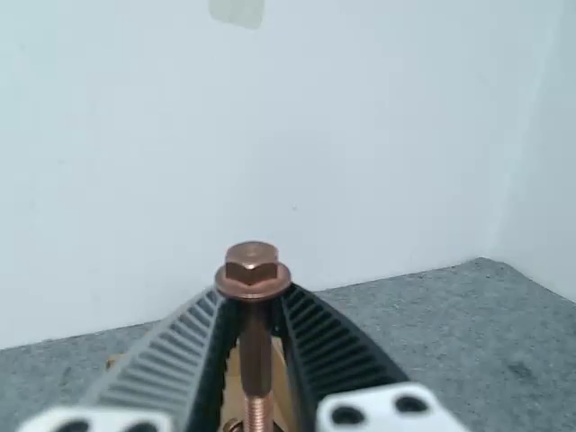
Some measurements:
> What distance separates pixel (82, 350) from the camera? No need to be exact.
17 inches.
> How distant is pixel (469, 79) from pixel (559, 173)? No need to be exact.
9 inches.
> Pixel (82, 350) is how far from pixel (152, 407)? No need to be exact.
17 inches.
> Which one's further back, pixel (180, 27) or pixel (193, 402)?
Pixel (180, 27).
> Pixel (559, 173) — depth? No need to be exact.
25 inches.
> distance camera pixel (469, 79)
No need to be exact.
23 inches.
> which is deeper pixel (81, 308) or pixel (152, 407)
Pixel (81, 308).
> How far apart are pixel (193, 402) and pixel (81, 308) in real space, point to point? No need to be exact.
19 inches.
